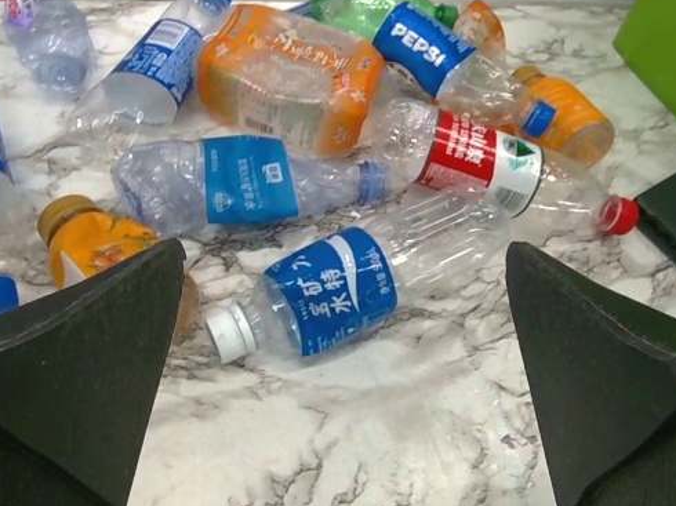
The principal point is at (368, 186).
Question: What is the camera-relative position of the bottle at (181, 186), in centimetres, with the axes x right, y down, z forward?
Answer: -12.9, 0.1, 37.1

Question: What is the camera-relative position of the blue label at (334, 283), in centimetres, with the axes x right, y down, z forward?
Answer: -2.1, 5.9, 32.8

